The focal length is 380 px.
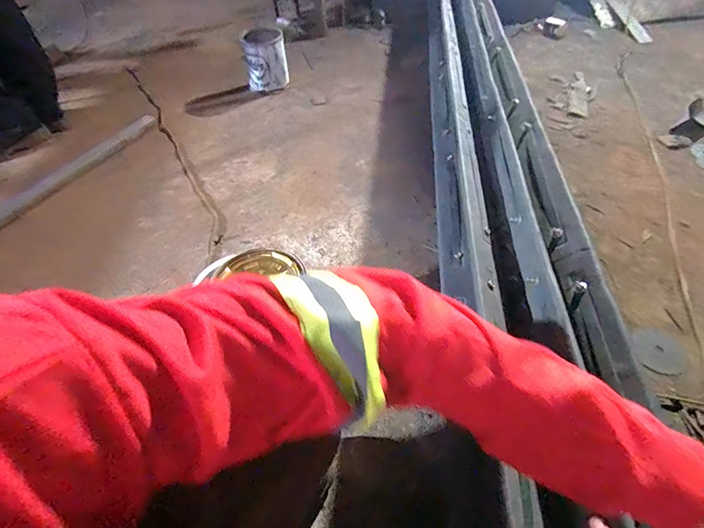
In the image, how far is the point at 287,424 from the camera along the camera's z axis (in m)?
0.20

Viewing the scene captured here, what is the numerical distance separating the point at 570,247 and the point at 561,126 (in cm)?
95.5

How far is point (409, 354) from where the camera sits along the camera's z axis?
22.9cm

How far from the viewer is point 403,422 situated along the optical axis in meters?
0.67

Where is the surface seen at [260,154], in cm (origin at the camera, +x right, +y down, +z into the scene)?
(-30.4, -36.3, 125.0)

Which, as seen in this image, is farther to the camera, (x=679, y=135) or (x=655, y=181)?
(x=679, y=135)

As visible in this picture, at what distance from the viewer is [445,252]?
635 mm

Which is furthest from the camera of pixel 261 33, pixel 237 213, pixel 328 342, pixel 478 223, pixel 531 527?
pixel 261 33

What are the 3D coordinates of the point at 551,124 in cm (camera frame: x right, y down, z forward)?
(68.5, -47.9, 129.9)

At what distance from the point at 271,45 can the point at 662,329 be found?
1478 millimetres

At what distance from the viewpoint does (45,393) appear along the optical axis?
0.12 metres

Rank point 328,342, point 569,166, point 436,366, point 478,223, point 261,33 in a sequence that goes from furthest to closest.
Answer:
point 261,33, point 569,166, point 478,223, point 436,366, point 328,342

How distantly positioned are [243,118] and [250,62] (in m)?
0.22

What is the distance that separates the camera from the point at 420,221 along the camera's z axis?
0.98 meters

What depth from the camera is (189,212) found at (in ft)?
3.51

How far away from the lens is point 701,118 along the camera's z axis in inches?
48.66

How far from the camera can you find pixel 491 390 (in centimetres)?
23.1

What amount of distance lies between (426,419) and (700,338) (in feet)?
1.91

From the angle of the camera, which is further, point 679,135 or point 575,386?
point 679,135

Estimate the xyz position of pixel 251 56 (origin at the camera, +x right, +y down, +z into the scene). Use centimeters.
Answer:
(-37.7, -77.8, 141.0)

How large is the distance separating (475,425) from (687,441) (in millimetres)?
135

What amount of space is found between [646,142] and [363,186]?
90.7 centimetres

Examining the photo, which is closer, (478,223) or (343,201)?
(478,223)
